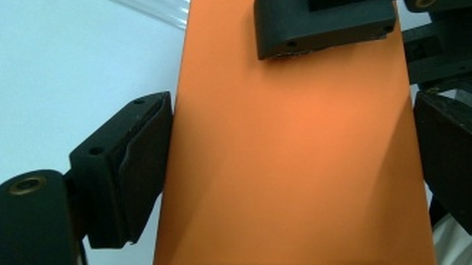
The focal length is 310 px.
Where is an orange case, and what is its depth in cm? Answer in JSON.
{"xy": [294, 194], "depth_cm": 7.9}
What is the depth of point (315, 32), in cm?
7.8
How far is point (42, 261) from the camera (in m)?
0.044
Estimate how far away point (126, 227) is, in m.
0.068
